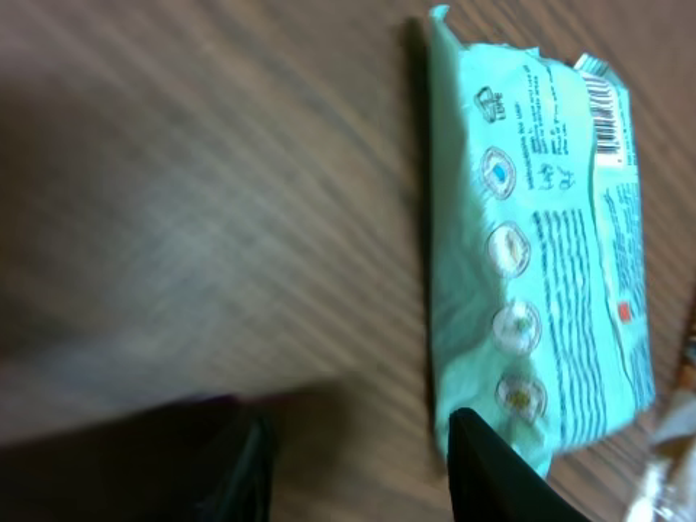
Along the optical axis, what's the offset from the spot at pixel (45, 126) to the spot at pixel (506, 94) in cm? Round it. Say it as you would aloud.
three centimetres
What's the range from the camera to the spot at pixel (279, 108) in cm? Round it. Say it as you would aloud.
eleven centimetres
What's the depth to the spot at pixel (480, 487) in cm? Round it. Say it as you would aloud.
seven centimetres
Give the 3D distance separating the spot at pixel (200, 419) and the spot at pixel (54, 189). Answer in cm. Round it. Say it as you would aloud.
five centimetres
